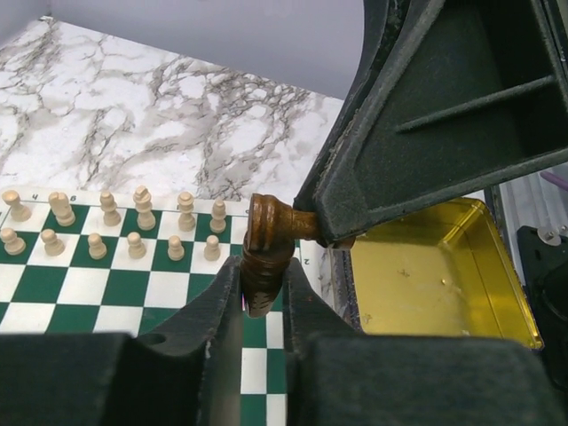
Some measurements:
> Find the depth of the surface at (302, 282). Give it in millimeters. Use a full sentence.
The distance from the camera to the surface at (302, 282) is 113 mm.
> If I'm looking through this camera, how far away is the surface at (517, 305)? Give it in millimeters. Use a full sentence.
The estimated depth of the surface at (517, 305) from the camera is 363 mm.
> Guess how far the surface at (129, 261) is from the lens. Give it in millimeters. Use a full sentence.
The camera is separated from the surface at (129, 261) by 370 mm.
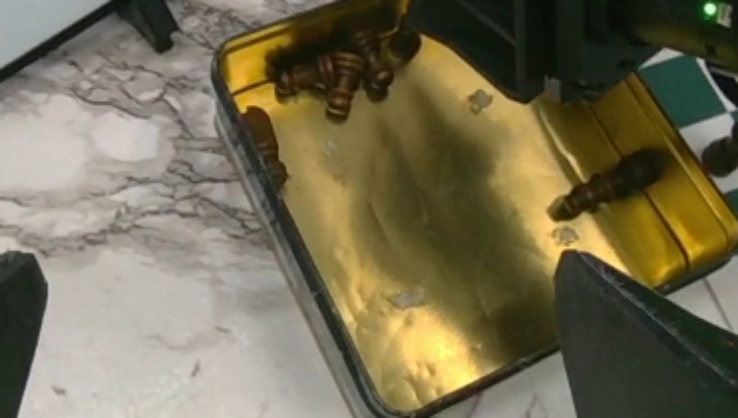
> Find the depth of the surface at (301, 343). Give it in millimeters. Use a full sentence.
The distance from the camera to the surface at (301, 343) is 370 mm.
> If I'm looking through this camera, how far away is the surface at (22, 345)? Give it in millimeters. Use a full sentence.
The estimated depth of the surface at (22, 345) from the camera is 139 mm.
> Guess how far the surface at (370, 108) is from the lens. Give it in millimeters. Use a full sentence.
The camera is separated from the surface at (370, 108) by 412 mm.
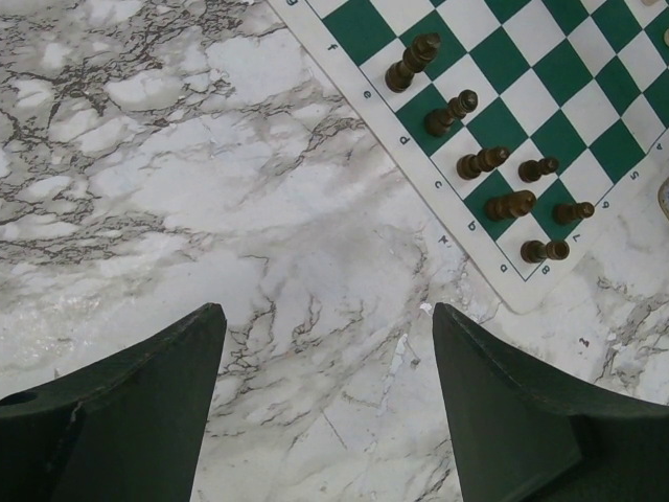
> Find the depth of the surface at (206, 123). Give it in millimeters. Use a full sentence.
The distance from the camera to the surface at (206, 123) is 269 mm.
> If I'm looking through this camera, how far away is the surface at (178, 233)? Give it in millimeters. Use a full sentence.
The estimated depth of the surface at (178, 233) from the camera is 262 mm.
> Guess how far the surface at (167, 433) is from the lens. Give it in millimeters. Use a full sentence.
The camera is separated from the surface at (167, 433) by 101 mm.
